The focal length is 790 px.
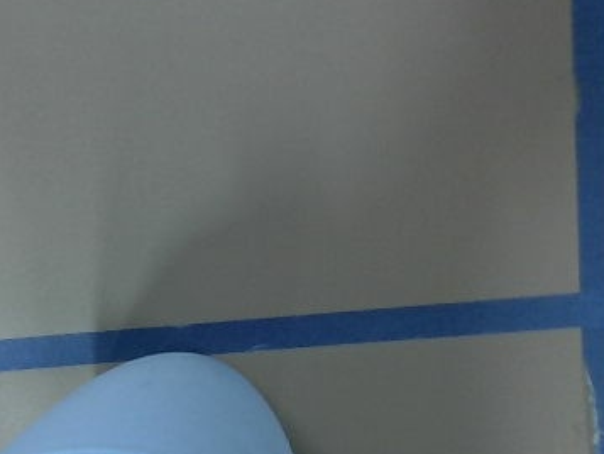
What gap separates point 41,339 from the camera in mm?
239

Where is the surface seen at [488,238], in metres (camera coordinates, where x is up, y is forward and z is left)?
(-0.003, 0.228, -0.052)

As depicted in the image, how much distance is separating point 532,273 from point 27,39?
6.23 inches

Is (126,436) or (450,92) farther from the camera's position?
(450,92)

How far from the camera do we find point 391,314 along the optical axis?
0.768 ft

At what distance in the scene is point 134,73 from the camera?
0.741 feet

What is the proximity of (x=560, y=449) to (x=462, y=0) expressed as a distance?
13.2cm

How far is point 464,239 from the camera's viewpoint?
228 mm

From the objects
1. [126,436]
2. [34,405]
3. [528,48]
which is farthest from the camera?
[34,405]

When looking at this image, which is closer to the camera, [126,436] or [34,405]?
[126,436]

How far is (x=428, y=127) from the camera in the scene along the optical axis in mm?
225

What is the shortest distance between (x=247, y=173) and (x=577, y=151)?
0.09 metres

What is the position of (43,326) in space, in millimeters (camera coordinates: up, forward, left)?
(-30, 237, 79)

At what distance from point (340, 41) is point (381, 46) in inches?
0.44

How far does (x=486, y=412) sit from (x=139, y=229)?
0.379ft

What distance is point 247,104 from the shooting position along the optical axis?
226 millimetres

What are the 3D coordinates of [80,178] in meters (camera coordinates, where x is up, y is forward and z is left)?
(0.014, 0.230, 0.065)

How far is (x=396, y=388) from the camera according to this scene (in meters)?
0.23

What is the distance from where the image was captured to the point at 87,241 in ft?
0.76

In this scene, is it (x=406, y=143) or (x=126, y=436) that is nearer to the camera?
(x=126, y=436)

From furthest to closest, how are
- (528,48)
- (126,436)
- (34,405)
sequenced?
(34,405) → (528,48) → (126,436)

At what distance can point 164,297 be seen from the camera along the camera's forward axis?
0.23 m

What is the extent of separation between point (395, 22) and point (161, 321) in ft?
0.36
